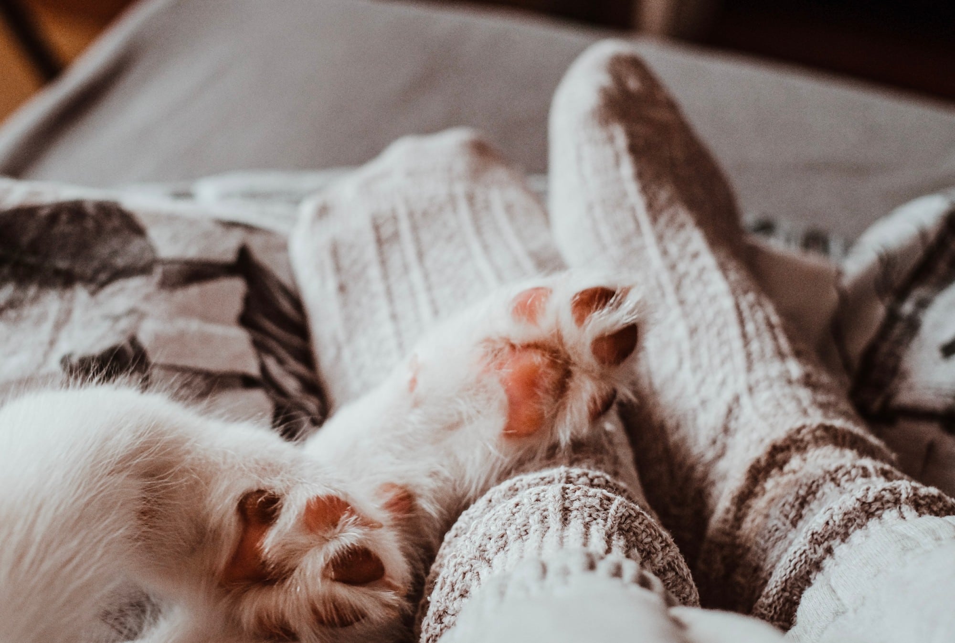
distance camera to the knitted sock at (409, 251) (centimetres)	36.5
